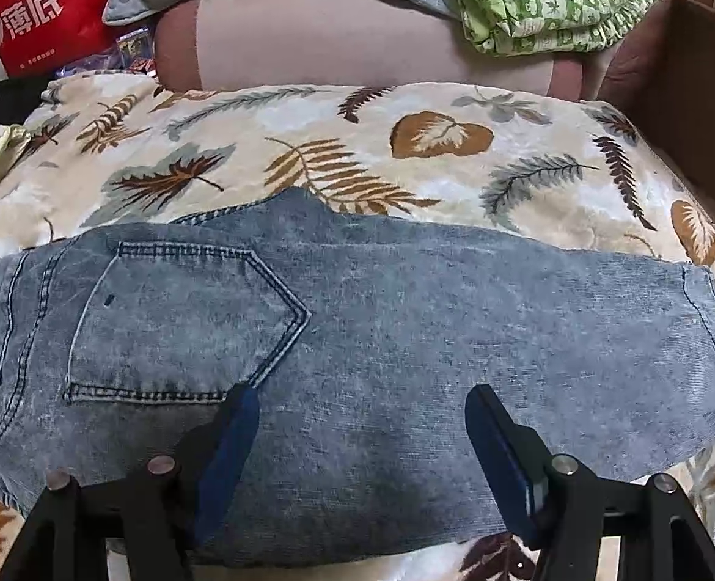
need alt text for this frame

Two black robot grippers reach over a faded denim garment with a stitched pocket on a leaf-print cover.

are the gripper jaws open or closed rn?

both open

depth from camera for the point at 121,378

It's about 0.152 meters away.

The leaf-print blanket at 252,143 — depth?

Roughly 0.370 meters from the viewpoint.

So how far away from us is the point at 61,115 in this picture?

That's 0.425 meters.

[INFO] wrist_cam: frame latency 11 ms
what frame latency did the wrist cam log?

11 ms

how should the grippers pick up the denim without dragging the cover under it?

Pinch only the denim at its edge and lift it straight up before moving sideways.

